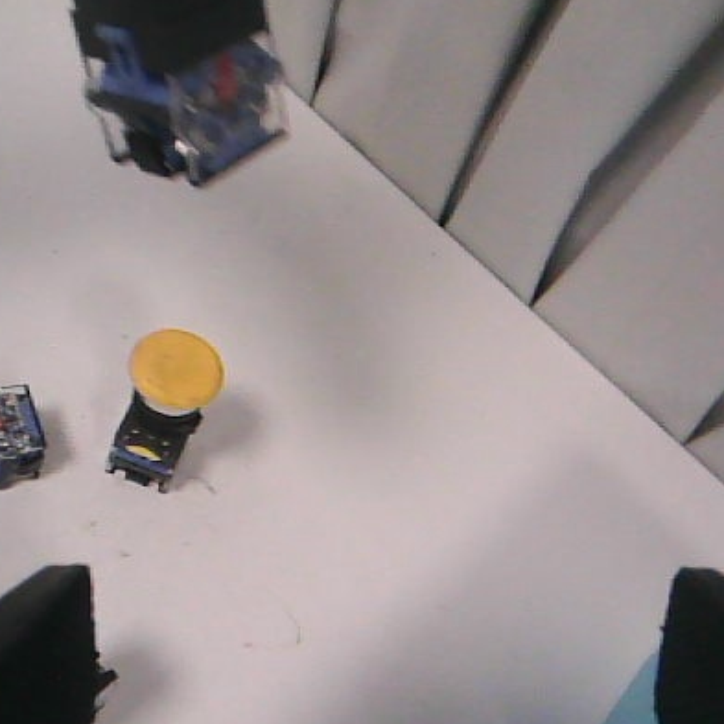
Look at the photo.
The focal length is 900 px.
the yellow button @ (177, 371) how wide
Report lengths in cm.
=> Around 3.5cm
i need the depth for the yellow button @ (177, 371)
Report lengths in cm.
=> Around 36.1cm
